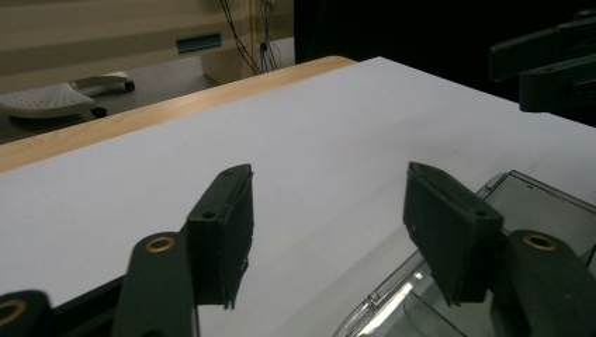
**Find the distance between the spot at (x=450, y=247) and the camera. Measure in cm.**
7.4 cm

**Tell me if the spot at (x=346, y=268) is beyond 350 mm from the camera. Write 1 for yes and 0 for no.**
0

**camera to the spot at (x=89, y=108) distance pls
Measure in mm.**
1464 mm

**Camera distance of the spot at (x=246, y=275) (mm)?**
194 mm

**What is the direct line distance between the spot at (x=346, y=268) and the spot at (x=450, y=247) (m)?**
0.135 m

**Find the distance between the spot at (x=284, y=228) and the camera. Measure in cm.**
22.7 cm

